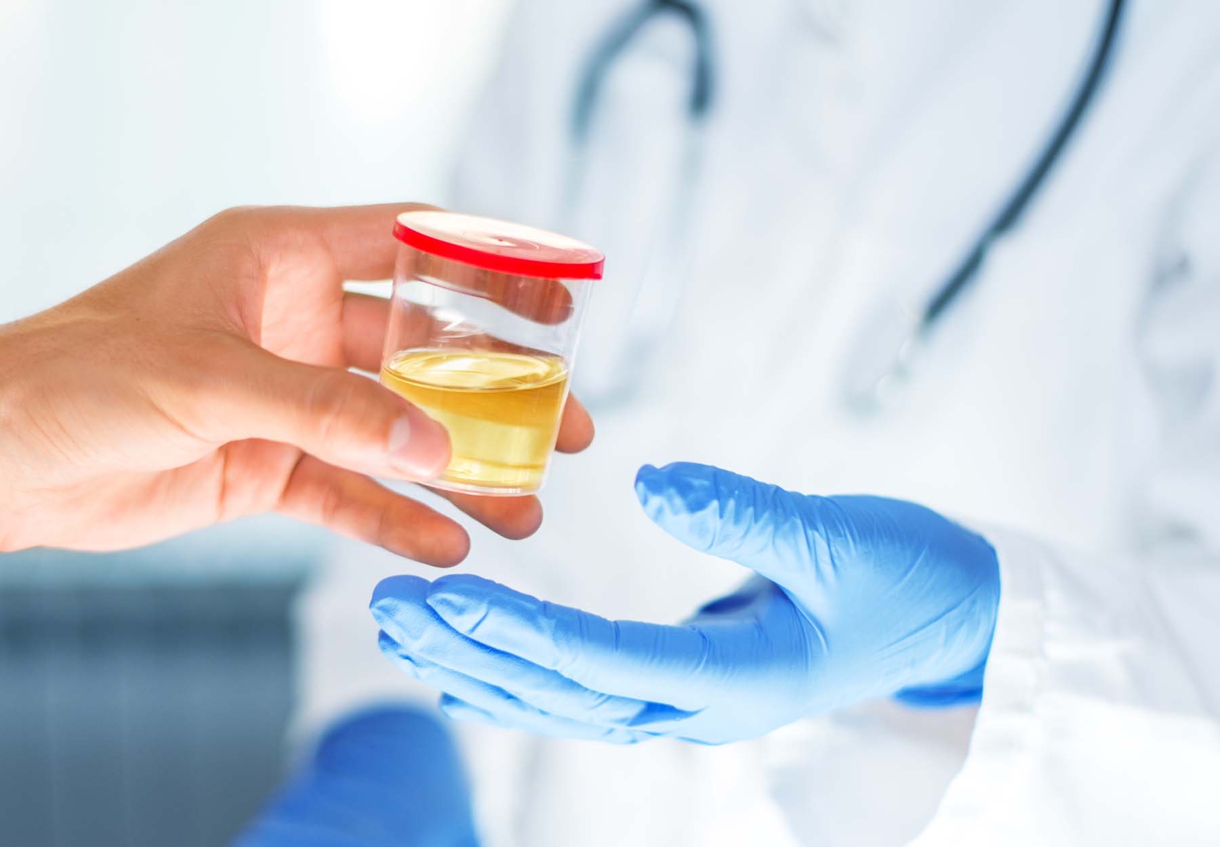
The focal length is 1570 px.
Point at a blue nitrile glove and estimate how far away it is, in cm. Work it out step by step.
Position in the image: (742, 644)
Endpoints: (400, 663), (995, 585)
Apparent size = sqrt((995 - 400)**2 + (663 - 585)**2) = 600 px
True size ~ 17.4 cm
Depth = focal length * true size / apparent size = 1570 * 17.4 / 600 = 45.5 cm
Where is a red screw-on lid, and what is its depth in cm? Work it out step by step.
Position in the image: (499, 245)
Endpoints: (394, 223), (599, 265)
Apparent size = sqrt((599 - 394)**2 + (265 - 223)**2) = 209 px
True size ~ 5.9 cm
Depth = focal length * true size / apparent size = 1570 * 5.9 / 209 = 44.3 cm
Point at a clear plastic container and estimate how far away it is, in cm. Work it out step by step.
Position in the image: (488, 339)
Endpoints: (476, 217), (500, 493)
Apparent size = sqrt((500 - 476)**2 + (493 - 217)**2) = 277 px
True size ~ 8.1 cm
Depth = focal length * true size / apparent size = 1570 * 8.1 / 277 = 45.9 cm
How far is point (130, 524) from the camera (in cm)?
51.3
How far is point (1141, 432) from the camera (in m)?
0.542
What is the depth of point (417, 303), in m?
0.462
